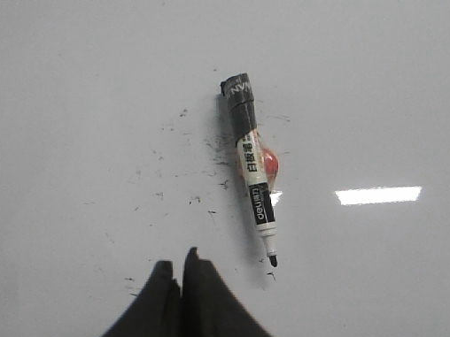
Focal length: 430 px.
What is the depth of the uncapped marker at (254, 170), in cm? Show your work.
Real size ≈ 1.6 cm
Opposite edges: (243, 174), (265, 168)
Apparent size = √((265 - 243)² + (174 - 168)²) = 23 px
Distance from the camera = focal length · real size / apparent size = 430 · 1.6 / 23 = 29.9 cm
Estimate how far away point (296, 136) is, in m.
0.327
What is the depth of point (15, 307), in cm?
33.7
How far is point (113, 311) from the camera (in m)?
0.329
